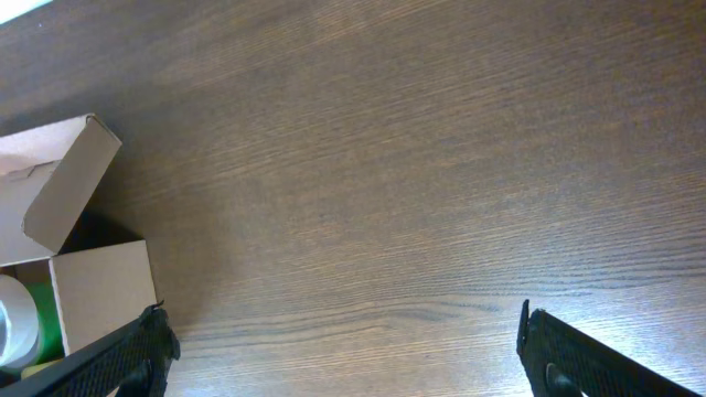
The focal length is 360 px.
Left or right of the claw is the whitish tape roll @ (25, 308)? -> Left!
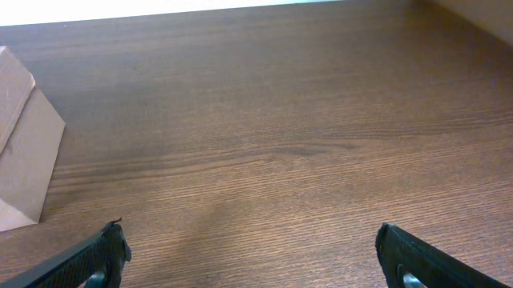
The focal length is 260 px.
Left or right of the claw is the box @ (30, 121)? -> Left!
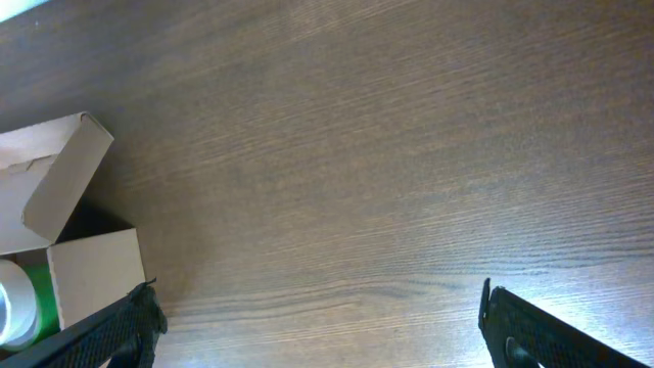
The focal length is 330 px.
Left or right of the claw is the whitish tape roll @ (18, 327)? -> Left!
